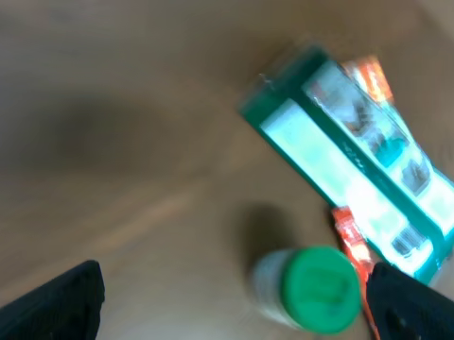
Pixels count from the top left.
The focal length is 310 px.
what correction lines the end effector up with the lid at (320, 281)? horizontal and vertical
Measure in mm. Return JSON. Count right and down as positive.
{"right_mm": 68, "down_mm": 110}
Depth reading at the lid at (320, 281) in mm? Return JSON.
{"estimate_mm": 238}
